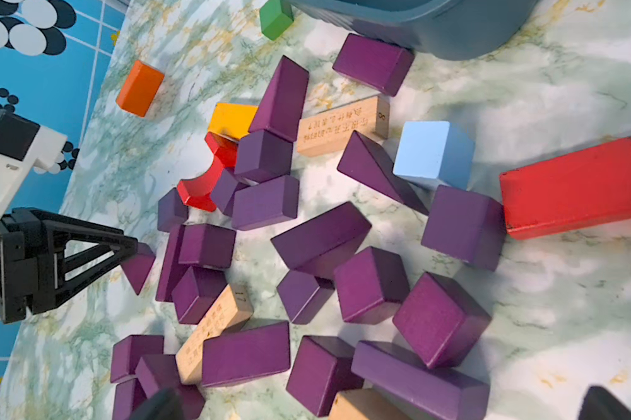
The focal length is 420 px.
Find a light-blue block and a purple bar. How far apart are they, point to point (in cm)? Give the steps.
Light-blue block: pixel (436, 148), depth ≈ 22.0 cm
Purple bar: pixel (444, 392), depth ≈ 18.0 cm
Gap in the image plane ≈ 9.9 cm
Depth gap = 22.0 - 18.0 = 4.0 cm
Straight-line distance = √(gap in the image plane² + depth gap²) = √(9.9² + 4.0²) = 10.7 cm
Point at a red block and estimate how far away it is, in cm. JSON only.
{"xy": [587, 187], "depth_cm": 18.5}
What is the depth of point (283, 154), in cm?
32.4
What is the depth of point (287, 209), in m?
0.302
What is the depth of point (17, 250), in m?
0.320
